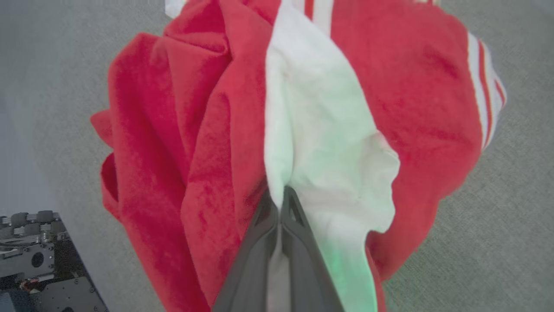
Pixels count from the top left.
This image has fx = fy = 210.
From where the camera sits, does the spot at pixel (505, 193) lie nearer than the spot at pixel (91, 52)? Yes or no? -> Yes
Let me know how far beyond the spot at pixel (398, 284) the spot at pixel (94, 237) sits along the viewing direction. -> Around 1.5 in deeper.
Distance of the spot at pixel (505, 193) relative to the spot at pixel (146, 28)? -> Approximately 11.0 in.
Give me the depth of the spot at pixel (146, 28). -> Its depth is about 6.7 in.
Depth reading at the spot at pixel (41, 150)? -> Close to 6.5 in.
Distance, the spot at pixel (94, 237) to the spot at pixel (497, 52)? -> I'd say 13.3 in.
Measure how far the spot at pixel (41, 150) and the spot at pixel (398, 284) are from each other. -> ~10.7 in
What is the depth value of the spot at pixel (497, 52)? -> 6.2 in.
